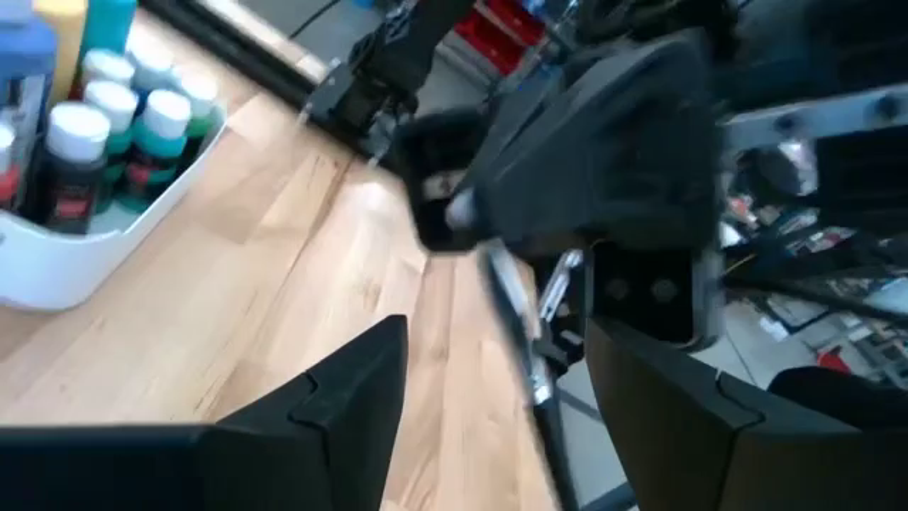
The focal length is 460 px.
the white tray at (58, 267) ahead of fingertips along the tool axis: 144 millimetres
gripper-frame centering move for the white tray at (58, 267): 238 millimetres left; 37 millimetres down
